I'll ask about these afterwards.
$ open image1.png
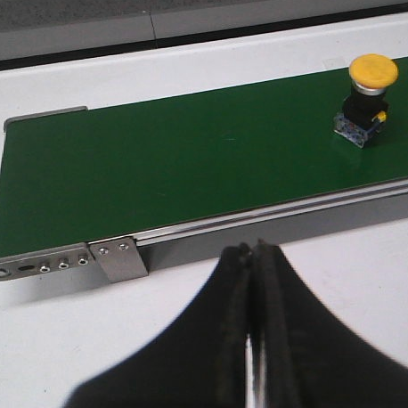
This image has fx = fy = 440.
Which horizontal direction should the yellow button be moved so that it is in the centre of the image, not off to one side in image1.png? Left.
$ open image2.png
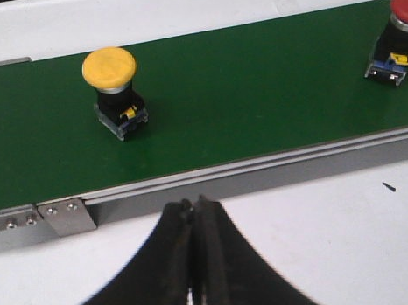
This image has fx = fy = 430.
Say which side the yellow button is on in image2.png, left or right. Left.
